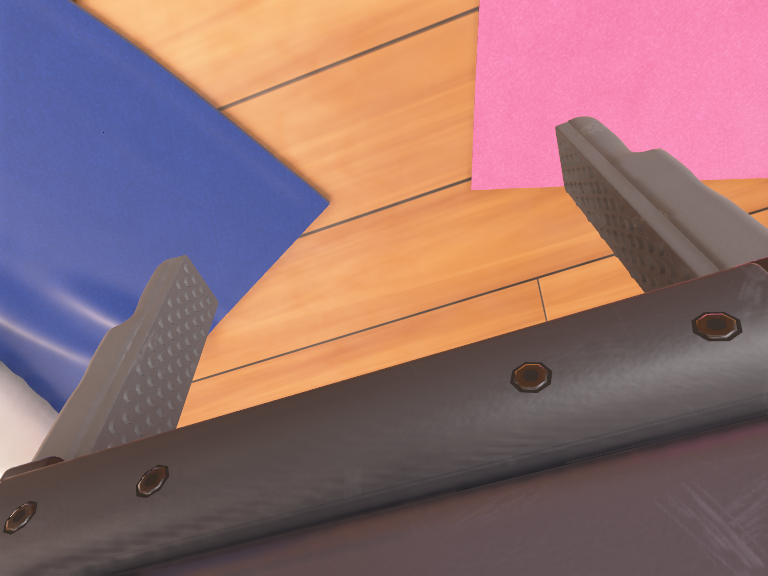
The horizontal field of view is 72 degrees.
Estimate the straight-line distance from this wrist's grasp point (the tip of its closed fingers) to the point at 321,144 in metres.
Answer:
0.239

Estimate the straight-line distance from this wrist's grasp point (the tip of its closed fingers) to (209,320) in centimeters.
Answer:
5.7

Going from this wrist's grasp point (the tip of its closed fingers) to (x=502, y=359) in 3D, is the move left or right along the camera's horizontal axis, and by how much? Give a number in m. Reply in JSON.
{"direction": "right", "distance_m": 0.018}

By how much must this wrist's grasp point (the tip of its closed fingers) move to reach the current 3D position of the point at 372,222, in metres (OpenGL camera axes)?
(-0.005, 0.032, -0.259)

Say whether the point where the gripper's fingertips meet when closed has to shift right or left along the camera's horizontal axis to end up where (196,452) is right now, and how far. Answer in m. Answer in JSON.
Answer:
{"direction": "left", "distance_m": 0.021}

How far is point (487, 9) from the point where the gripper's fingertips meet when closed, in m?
0.242

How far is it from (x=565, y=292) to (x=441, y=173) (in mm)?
164

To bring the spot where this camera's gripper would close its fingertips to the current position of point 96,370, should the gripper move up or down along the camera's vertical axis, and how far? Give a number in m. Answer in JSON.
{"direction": "down", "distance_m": 0.039}

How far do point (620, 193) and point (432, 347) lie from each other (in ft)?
1.296

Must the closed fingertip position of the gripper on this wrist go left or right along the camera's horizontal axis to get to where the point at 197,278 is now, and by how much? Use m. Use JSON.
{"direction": "left", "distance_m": 0.053}

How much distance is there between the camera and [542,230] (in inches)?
16.74

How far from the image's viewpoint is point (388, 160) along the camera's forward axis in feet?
1.260

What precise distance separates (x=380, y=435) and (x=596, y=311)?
0.031 meters

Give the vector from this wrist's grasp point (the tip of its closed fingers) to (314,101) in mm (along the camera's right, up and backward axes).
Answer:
(-44, 107, -202)

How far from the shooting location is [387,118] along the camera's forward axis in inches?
14.42

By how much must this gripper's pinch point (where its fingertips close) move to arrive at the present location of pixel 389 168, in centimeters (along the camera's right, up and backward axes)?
(0.8, 6.9, -23.3)

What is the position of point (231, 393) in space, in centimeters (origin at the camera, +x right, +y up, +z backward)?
(-15.0, -10.4, -51.7)

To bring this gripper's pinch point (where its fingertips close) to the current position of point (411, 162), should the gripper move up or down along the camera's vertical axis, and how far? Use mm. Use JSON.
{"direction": "up", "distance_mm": 73}

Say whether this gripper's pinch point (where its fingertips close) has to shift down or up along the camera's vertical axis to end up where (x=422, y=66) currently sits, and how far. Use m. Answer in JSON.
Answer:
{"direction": "up", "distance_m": 0.127}

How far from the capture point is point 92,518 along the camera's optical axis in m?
0.067
